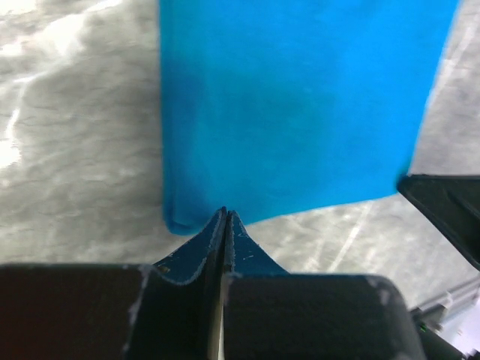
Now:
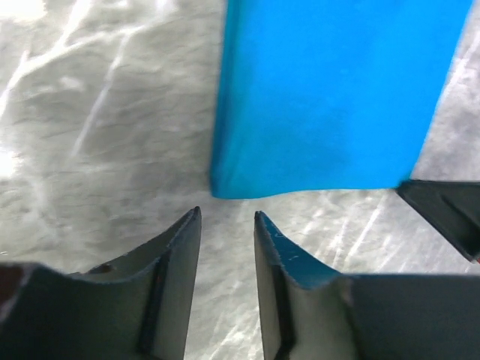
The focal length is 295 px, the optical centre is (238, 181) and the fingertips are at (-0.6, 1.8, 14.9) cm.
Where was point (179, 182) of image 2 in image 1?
[115, 230]
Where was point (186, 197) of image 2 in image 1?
[125, 244]
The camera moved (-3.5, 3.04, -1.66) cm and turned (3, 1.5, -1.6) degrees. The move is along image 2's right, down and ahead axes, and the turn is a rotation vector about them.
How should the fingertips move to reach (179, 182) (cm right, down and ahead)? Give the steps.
In image 1: (115, 230)
Lens distortion: small
Without the rotation = (115, 230) rotated by (-3, -1.5, 1.6) degrees = (103, 243)
Disparity in x = 103 - 179 = -76 px
Pixels from centre = 103 - 238 = -135 px
Depth = (focal length * move right - pixels from centre * move ahead) / disparity = (295 * (-3.5) - (-135) * (-1.66)) / (-76) = (-1032.5 - 224.1) / (-76) = -1256.6 / (-76) = 16.5 cm
Right of the camera = (x - centre x) * depth / focal length = (179 - 238) * 16.5 / 295 = -3.3 cm
Down from the camera = (y - centre y) * depth / focal length = (182 - 181) * 16.5 / 295 = 0.1 cm
From the fingertips = (right, down, depth) - fingertips = (-3.3, 0.1, 16.5) - (-0.6, 1.8, 14.9) = (-2.7, -1.7, 1.6) cm
Would closing now pinch that exact spot? no
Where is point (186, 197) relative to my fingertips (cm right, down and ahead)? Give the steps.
In image 1: (125, 244)
Lens distortion: small
Without the rotation = (125, 244) rotated by (-3, -1.5, 1.6) degrees = (113, 258)
Disparity in x = 113 - 186 = -73 px
Pixels from centre = 113 - 238 = -125 px
Depth = (focal length * move right - pixels from centre * move ahead) / disparity = (295 * (-3.5) - (-125) * (-1.66)) / (-73) = (-1032.5 - 207.5) / (-73) = -1240 / (-73) = 17.0 cm
Right of the camera = (x - centre x) * depth / focal length = (186 - 238) * 17.0 / 295 = -3.0 cm
Down from the camera = (y - centre y) * depth / focal length = (197 - 181) * 17.0 / 295 = 0.9 cm
From the fingertips = (right, down, depth) - fingertips = (-3.0, 0.9, 17.0) - (-0.6, 1.8, 14.9) = (-2.4, -0.9, 2.1) cm
Would closing now pinch that exact spot? no
